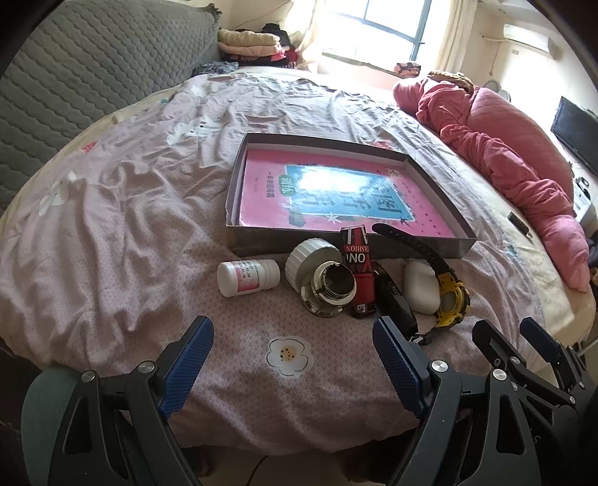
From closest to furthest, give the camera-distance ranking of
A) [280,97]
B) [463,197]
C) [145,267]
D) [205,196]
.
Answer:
[145,267]
[205,196]
[463,197]
[280,97]

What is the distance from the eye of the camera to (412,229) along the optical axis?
10.62 inches

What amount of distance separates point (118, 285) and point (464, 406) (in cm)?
25.0

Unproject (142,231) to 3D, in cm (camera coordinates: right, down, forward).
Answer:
(-16.4, -2.6, 20.8)

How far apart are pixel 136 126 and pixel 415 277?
60.8cm

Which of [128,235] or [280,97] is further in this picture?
[280,97]

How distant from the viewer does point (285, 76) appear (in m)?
1.014

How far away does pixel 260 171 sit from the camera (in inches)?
11.96

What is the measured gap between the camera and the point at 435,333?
0.590 feet

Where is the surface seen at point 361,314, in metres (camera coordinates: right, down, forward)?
(0.059, 0.052, 0.195)

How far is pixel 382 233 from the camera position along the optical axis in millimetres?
200

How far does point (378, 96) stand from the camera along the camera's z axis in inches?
37.47

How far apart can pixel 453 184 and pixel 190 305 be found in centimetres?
53.3

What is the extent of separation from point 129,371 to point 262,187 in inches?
9.72

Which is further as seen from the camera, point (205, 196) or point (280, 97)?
point (280, 97)

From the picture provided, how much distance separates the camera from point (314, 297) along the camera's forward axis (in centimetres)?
18.2

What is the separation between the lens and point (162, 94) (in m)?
0.588
